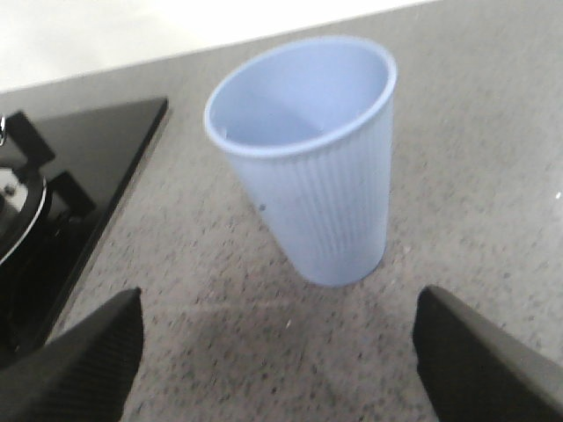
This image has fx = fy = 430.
Q1. Can you tell how far the surface at (176, 154) is from the camera? A rough figure will do. Reply in plain English.
A1. The depth of the surface at (176, 154) is 38 cm.

Q2. Camera-to-surface at (433, 225) range? A rough figure will do. Reply in plain English.
A2. The surface at (433, 225) sits 25 cm from the camera.

Q3. What depth would a depth sensor at the camera report for the cup at (308, 158)? A rough figure will do. Reply in plain English.
A3. Relative to the camera, the cup at (308, 158) sits at a depth of 16 cm.

Q4. Give the pixel coordinates of the worktop.
A4. (475, 132)

